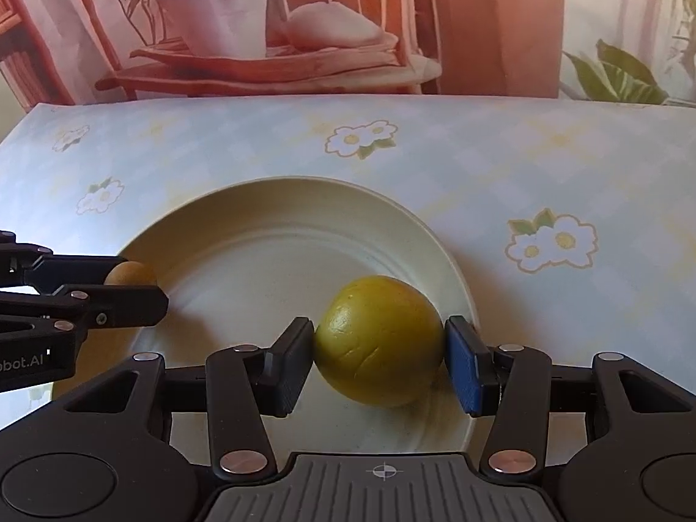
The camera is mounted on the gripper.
- What's the camera depth reading for the plate? In inches, please. Round it. Number only.
= 9
- Does the larger yellow-green fruit at column 378, row 338 have a width larger than 2 in? (yes/no)
= no
- Calculate the distance from the brown fruit at column 125, row 272 to the larger yellow-green fruit at column 378, row 338. In inches, please. Round it. Number only.
= 5
